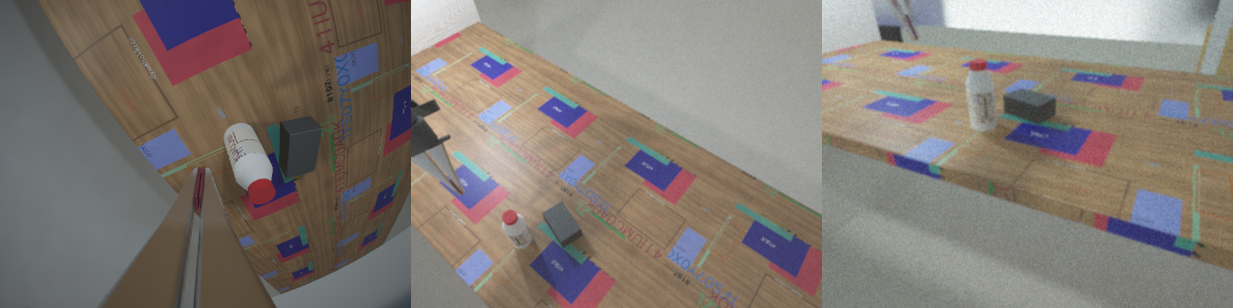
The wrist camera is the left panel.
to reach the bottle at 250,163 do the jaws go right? Yes.
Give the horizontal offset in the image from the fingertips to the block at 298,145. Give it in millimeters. 133mm right.
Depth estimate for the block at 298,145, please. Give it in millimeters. 317mm.
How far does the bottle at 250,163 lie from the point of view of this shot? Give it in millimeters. 255mm.
